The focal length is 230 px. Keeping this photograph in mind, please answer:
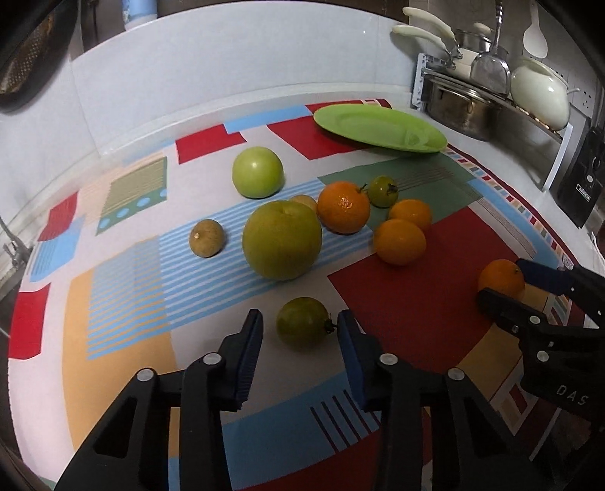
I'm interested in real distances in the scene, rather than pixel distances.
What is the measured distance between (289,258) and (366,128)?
0.310 m

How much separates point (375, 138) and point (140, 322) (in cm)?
35.5

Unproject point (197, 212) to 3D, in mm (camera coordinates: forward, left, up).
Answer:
(205, 99, 42)

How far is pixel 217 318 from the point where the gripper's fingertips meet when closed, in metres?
0.053

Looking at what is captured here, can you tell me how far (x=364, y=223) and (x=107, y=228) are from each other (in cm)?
27.5

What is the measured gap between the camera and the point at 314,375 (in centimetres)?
11.5

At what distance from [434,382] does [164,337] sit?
15.1cm

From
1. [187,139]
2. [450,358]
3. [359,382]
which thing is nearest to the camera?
[359,382]

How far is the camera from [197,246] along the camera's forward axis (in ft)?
0.509

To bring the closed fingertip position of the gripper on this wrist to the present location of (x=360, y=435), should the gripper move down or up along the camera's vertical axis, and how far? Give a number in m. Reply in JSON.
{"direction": "down", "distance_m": 0.058}

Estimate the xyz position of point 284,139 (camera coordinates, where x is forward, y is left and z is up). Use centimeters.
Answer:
(30.1, 2.3, 16.6)

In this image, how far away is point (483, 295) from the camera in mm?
112

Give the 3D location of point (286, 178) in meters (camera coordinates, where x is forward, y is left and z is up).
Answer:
(0.233, 0.015, 0.081)

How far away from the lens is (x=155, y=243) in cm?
18.1

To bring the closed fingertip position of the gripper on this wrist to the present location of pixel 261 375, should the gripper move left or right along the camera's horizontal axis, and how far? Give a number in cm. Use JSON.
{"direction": "left", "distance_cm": 2.1}

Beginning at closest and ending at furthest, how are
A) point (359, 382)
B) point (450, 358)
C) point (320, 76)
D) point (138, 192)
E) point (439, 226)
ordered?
point (359, 382) → point (450, 358) → point (439, 226) → point (138, 192) → point (320, 76)

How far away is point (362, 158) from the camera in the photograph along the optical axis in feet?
0.858

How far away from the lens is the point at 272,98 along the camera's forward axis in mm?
344

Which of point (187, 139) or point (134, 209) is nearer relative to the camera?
point (134, 209)

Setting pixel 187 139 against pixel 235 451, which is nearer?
pixel 235 451

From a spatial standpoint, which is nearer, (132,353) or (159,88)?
(132,353)

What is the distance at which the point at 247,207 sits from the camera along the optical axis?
0.205 m

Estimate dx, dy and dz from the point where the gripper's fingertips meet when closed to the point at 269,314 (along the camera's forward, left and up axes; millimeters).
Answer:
(8, 19, -1)

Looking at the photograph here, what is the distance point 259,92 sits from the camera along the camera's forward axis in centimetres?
33.8

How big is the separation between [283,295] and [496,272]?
5.87 inches

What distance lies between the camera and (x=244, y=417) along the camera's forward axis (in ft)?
0.325

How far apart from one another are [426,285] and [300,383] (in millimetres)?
107
